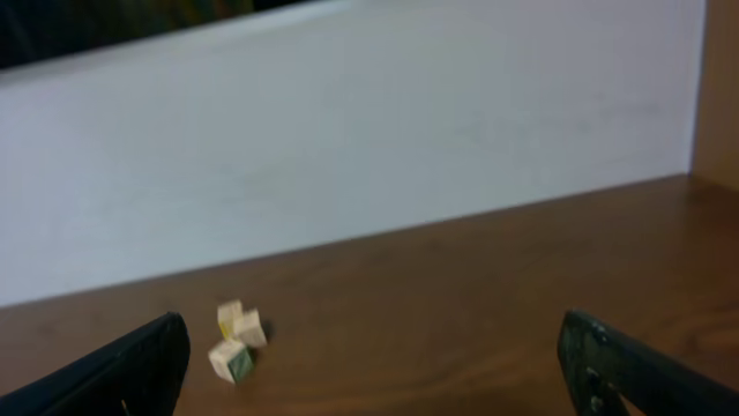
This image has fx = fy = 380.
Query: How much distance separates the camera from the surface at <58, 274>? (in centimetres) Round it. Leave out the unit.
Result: 65
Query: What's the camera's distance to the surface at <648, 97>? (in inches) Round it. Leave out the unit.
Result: 23
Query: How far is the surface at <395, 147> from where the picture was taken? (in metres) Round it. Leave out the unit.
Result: 0.59
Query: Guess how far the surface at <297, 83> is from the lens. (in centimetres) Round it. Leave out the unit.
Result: 55
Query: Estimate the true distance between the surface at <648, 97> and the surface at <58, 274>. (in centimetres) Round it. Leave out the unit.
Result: 103
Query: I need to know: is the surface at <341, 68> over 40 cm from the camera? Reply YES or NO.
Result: YES.
